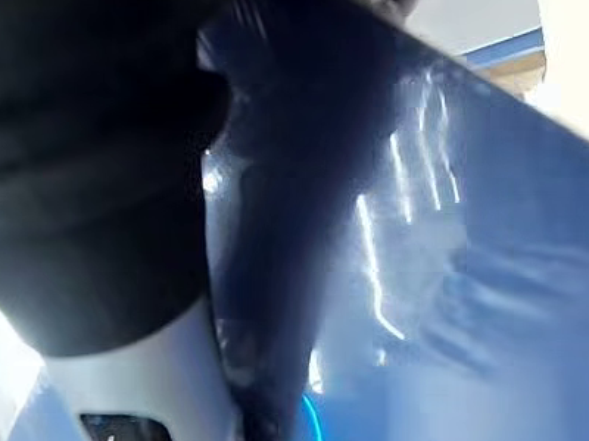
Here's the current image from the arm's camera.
The spot at pixel [211, 53] and the spot at pixel [94, 152]: which is further from the camera?
1. the spot at pixel [211, 53]
2. the spot at pixel [94, 152]
Answer:
1
is the spot at pixel [438, 407] nearer to camera compared to the spot at pixel [435, 259]
1. No
2. Yes
Answer:
1
How much distance separates the camera from the spot at pixel [262, 50]?
1. 4.4 centimeters
2. 2.4 centimeters
3. 8.1 centimeters
Answer:
3
